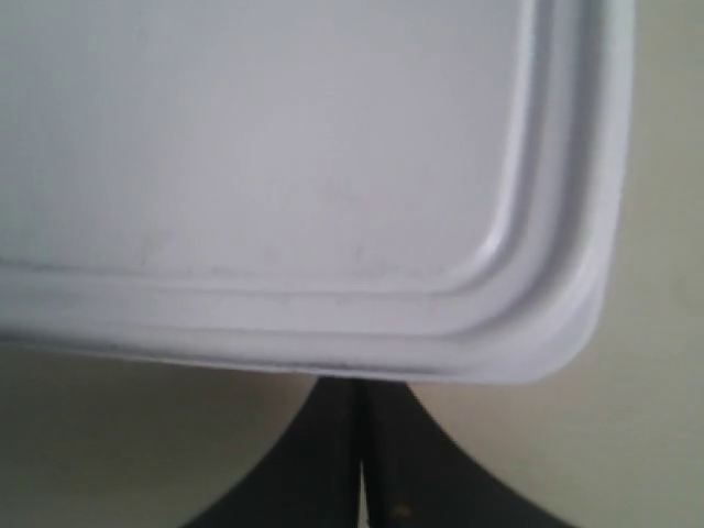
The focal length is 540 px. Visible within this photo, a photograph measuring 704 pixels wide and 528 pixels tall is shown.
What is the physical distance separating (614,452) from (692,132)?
8.9cm

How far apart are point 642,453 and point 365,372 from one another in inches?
3.31

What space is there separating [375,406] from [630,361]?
8.7 centimetres

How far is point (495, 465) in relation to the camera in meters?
0.149

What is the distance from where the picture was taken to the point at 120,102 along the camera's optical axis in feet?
0.485

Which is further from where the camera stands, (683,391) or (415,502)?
(683,391)

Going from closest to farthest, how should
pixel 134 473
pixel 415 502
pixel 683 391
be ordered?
pixel 415 502 < pixel 683 391 < pixel 134 473

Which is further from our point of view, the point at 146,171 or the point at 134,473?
the point at 134,473

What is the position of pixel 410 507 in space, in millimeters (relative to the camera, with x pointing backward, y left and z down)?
(-63, -7, 31)

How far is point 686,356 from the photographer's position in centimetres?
14.1

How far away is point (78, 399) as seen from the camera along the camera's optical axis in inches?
7.48

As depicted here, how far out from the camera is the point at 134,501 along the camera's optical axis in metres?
0.177

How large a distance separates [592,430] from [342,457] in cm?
9.5

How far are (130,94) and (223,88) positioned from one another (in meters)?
0.026

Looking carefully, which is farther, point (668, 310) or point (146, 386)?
point (146, 386)

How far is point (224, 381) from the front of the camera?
17.6 cm

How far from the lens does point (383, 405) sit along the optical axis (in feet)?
0.300

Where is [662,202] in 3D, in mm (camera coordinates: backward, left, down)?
(-150, -85, -11)

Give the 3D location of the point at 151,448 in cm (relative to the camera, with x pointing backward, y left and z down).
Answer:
(-17.9, 6.5, 6.7)

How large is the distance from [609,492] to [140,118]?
157mm

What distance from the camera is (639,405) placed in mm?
142

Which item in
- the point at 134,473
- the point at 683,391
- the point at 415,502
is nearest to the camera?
the point at 415,502

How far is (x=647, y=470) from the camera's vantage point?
13.8 cm
